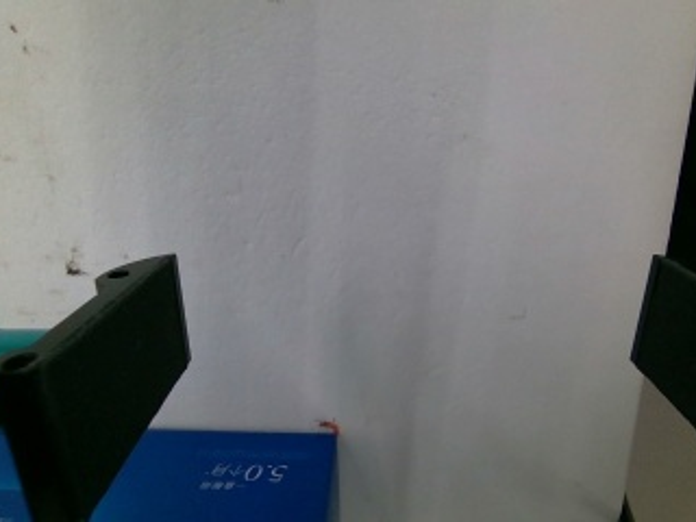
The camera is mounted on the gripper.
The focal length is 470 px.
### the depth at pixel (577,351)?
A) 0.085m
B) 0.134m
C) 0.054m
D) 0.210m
D) 0.210m

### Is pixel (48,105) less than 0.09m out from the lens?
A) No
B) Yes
A) No

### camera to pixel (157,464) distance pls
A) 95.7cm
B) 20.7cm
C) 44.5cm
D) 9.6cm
B) 20.7cm

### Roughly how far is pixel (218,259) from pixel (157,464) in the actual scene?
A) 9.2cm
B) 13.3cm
A) 9.2cm

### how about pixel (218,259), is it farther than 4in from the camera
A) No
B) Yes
B) Yes

